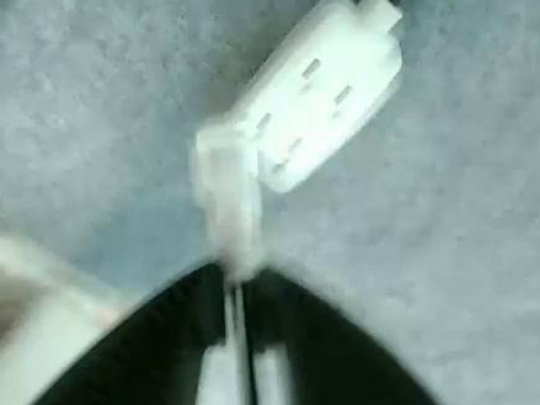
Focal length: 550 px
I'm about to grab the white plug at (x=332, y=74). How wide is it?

4 cm

